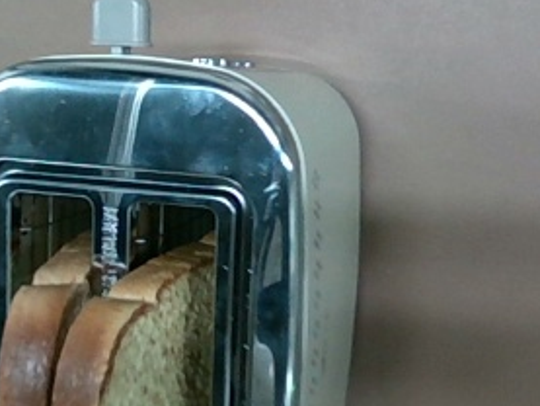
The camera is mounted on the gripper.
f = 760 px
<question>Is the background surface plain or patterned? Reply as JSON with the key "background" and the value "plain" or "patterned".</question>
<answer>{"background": "plain"}</answer>
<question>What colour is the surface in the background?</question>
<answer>It is a dull pinkish brown.</answer>
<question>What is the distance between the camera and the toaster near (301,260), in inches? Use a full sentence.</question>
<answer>The image puts the toaster near (301,260) at a depth of 12.1 inches.</answer>
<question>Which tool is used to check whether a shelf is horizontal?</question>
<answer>A spirit level</answer>
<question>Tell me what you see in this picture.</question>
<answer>A toaster with a shiny metal face and a cream-coloured side has slices of bread in its slots, against a plain brownish surface.</answer>
